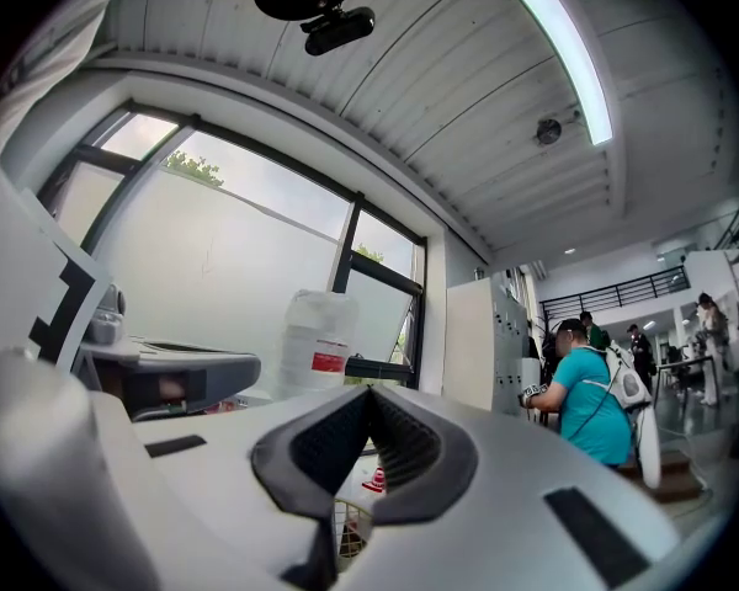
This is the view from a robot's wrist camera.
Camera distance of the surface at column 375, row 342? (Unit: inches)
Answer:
About 63.7 inches from the camera.
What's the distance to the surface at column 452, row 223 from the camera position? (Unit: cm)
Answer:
The depth is 190.3 centimeters.
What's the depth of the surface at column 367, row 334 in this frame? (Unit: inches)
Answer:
62.1 inches or so.
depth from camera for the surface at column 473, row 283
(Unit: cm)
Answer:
I'd say 139.7 centimeters.
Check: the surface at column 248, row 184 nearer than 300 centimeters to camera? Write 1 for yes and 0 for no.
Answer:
1
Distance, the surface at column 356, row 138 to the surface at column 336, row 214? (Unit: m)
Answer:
About 0.651 meters.
